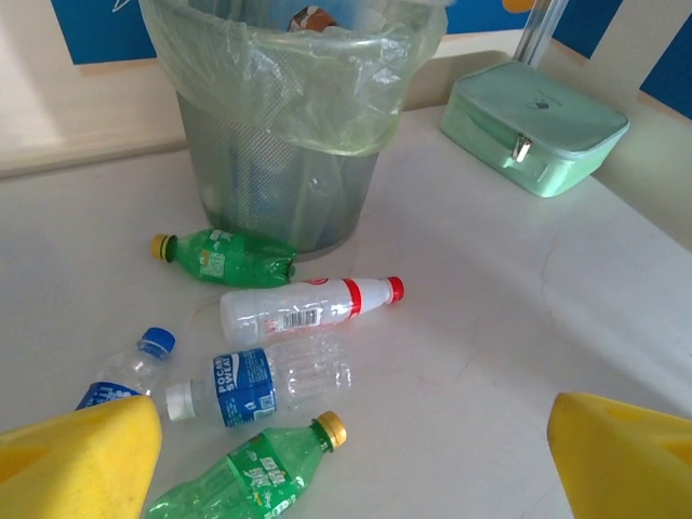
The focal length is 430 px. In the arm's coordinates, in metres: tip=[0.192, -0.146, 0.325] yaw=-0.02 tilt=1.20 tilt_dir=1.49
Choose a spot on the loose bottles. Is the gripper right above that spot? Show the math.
Loose bottles: at (283, 314)
Spot straight below the gripper: below the image
Offset right in the image ≈ -0.030 m
Offset up in the image ≈ 0.207 m
Image right, in the arm's axes = (cos(yaw), sin(yaw)) = (cos(-0.02), sin(-0.02)) = (1.000, -0.020)
Image up, in the arm's axes = (-sin(yaw), cos(yaw)) = (0.020, 1.000)
Move = offset right * image right + offset up * image up = -0.030 * (1.000, -0.020) + 0.207 * (0.020, 1.000) = (-0.026, 0.208) m
Target = tip + move = (0.192, -0.146) + (-0.026, 0.208) = (0.166, 0.062) m
Length of the move = sqrt((-0.026)^2 + 0.208^2) = 0.210 m
Lined up (within 0.02 m)? 0.210 >= 0.02, so no
